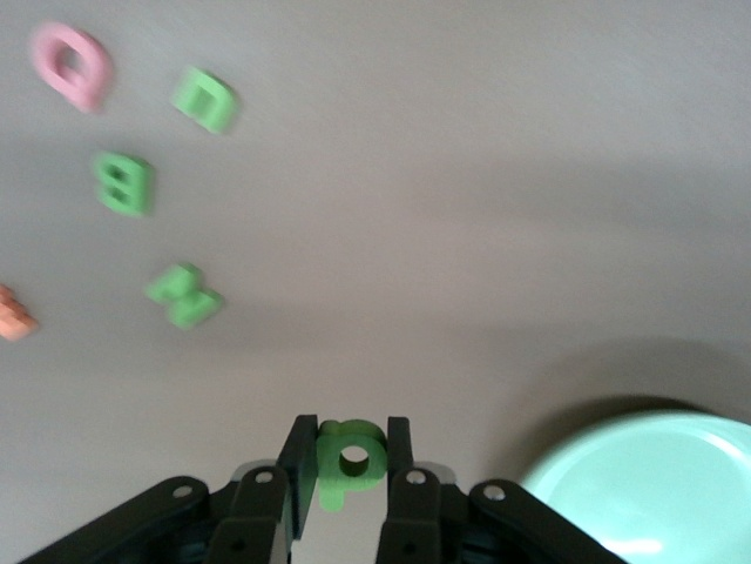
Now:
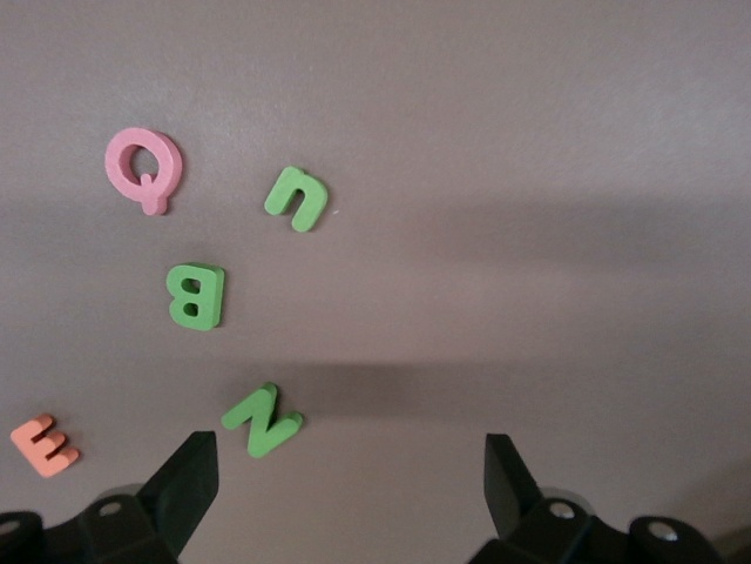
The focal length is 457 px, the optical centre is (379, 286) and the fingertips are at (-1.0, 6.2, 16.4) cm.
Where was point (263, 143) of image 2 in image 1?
[174, 47]
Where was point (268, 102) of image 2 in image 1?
[177, 8]
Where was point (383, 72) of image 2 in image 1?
out of view
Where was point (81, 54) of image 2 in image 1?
out of view
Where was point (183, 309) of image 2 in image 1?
[112, 195]
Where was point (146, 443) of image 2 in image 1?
[89, 315]
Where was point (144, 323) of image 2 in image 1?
[79, 205]
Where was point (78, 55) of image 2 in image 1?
out of view
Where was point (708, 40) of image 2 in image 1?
out of view
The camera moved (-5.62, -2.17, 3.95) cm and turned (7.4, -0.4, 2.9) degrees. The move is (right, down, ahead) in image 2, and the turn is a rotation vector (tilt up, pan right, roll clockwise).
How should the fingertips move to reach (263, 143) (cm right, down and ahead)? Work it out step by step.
In image 1: (174, 47)
Lens distortion: small
With the camera's turn undone = (174, 47) rotated by (-7.4, 0.4, -2.9) degrees = (179, 128)
Shift in x = 179 - 263 = -84 px
Pixels from centre = 179 - 379 = -200 px
Depth = (focal length × move right - pixels from centre × move ahead) / shift = (457 × (-5.62) - (-200) × 3.95) / (-84) = (-2568.34 - (-790)) / (-84) = -1778.34 / (-84) = 21.2 cm
Right of the camera = (x - centre x) × depth / focal length = (263 - 379) × 21.2 / 457 = -5.4 cm
Down from the camera = (y - centre y) × depth / focal length = (143 - 286) × 21.2 / 457 = -6.6 cm
From the fingertips = (right, down, depth) - fingertips = (-5.4, -6.6, 21.2) - (-1.0, 6.2, 16.4) = (-4.4, -12.8, 4.8) cm
Between the fingers? no
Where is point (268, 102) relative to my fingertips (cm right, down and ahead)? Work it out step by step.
In image 1: (177, 8)
Lens distortion: small
With the camera's turn undone = (177, 8) rotated by (-7.4, 0.4, -2.9) degrees = (182, 94)
Shift in x = 182 - 268 = -86 px
Pixels from centre = 182 - 379 = -197 px
Depth = (focal length × move right - pixels from centre × move ahead) / shift = (457 × (-5.62) - (-197) × 3.95) / (-86) = (-2568.34 - (-778.15)) / (-86) = -1790.19 / (-86) = 20.8 cm
Right of the camera = (x - centre x) × depth / focal length = (268 - 379) × 20.8 / 457 = -5.1 cm
Down from the camera = (y - centre y) × depth / focal length = (102 - 286) × 20.8 / 457 = -8.4 cm
From the fingertips = (right, down, depth) - fingertips = (-5.1, -8.4, 20.8) - (-1.0, 6.2, 16.4) = (-4.1, -14.6, 4.4) cm
Between the fingers? no
